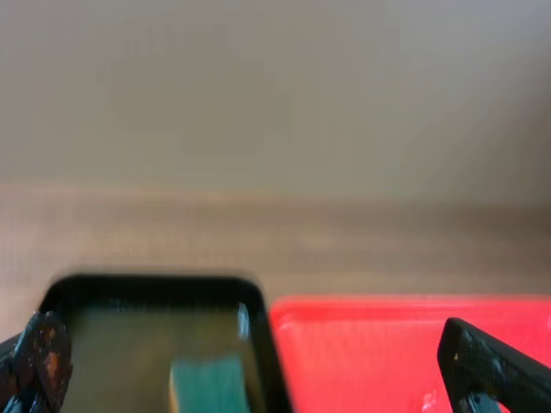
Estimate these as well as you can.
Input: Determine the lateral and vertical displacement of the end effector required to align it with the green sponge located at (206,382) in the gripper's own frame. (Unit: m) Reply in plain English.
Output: In gripper coordinates, pointing the fingers straight at the green sponge located at (206,382) calls for a shift of 0.035 m left and 0.157 m down.
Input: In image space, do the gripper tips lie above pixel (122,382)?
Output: Yes.
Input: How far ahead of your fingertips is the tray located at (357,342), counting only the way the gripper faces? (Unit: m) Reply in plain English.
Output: The along-axis distance from the fingertips to the tray located at (357,342) works out to 0.197 m.
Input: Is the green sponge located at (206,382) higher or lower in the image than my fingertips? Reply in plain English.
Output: In the image, the green sponge located at (206,382) appears lower than the fingertips.
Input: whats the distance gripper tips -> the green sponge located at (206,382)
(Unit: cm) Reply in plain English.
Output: The distance from the fingertips to the green sponge located at (206,382) is 19.6 cm.
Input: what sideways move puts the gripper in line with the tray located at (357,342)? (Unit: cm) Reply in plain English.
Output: I need to move sideways to line up with the tray located at (357,342), and the move is 9.9 cm right.
